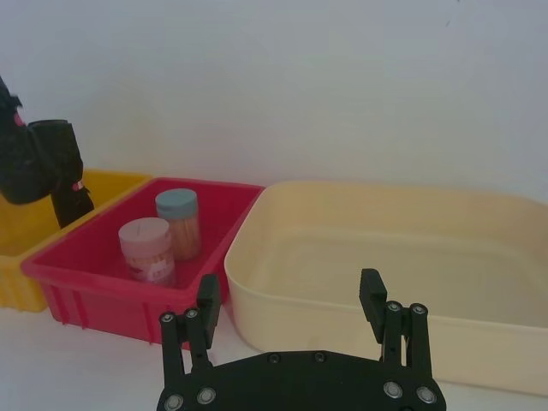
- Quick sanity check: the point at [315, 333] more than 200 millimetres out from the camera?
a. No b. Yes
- b.
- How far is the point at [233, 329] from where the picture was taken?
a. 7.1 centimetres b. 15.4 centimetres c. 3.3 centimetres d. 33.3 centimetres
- d.
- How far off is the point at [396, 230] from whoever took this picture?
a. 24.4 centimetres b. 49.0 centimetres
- b.
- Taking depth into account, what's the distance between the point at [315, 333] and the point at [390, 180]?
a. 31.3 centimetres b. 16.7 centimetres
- a.
